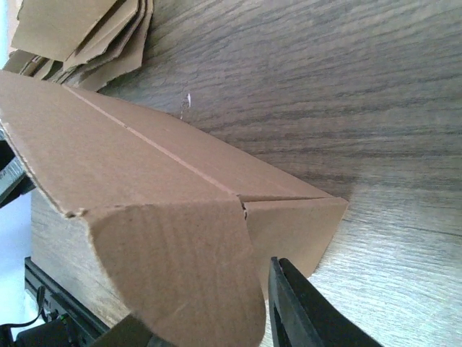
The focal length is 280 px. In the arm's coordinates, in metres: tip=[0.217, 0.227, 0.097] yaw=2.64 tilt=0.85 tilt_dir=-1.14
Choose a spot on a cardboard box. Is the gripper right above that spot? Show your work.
Cardboard box: pixel (186, 216)
Spot straight below the gripper: (308, 248)
Offset right in the image ≈ 0.012 m, after correcting for the viewing angle (in raw pixels, the point is left of the landing spot)
Offset up in the image ≈ 0.024 m
Image right, in the arm's axes = (cos(yaw), sin(yaw)) = (cos(2.64), sin(2.64)) = (-0.877, 0.481)
Image up, in the arm's axes = (-sin(yaw), cos(yaw)) = (-0.481, -0.877)
Move = offset right · image right + offset up · image up = 0.012 · (-0.877, 0.481) + 0.024 · (-0.481, -0.877) = (-0.022, -0.015) m
Target = tip + move = (0.217, 0.227) + (-0.022, -0.015) = (0.195, 0.212) m
Length of the move = √((-0.022)² + (-0.015)²) = 0.027 m
Lined up (within 0.02 m)? 0.027 ≥ 0.02, so no
